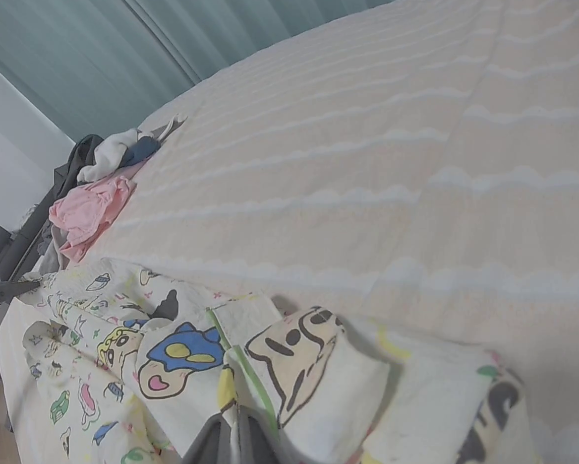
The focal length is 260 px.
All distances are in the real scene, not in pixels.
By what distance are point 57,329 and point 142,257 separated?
6.78 inches

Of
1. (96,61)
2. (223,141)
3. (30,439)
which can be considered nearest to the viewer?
(30,439)

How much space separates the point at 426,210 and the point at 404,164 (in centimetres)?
5.8

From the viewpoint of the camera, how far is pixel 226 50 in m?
1.262

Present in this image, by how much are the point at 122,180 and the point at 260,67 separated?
53.5 centimetres

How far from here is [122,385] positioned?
0.145m

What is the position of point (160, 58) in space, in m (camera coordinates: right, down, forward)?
(-0.707, -1.088, 1.307)

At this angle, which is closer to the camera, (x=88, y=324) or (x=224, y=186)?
(x=88, y=324)

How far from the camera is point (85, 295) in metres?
0.223

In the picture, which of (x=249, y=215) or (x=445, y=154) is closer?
(x=445, y=154)

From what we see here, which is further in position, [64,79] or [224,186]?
[64,79]

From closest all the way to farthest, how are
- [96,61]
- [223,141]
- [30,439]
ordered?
[30,439], [223,141], [96,61]

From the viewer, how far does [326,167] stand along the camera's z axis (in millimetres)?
258

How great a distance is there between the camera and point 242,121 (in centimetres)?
46.6

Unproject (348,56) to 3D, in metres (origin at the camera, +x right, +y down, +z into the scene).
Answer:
(0.126, -0.339, 0.468)

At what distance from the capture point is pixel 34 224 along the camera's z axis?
1577 millimetres

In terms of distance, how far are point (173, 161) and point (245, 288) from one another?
16.89 inches

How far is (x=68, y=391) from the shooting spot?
0.606 feet

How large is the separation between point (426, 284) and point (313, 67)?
520 millimetres

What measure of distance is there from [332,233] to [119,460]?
8.50 inches

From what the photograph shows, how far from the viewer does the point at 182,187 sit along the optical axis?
0.391 metres

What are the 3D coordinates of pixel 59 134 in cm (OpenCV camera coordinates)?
(-211.2, -106.4, 181.3)

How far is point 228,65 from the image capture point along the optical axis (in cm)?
133.4
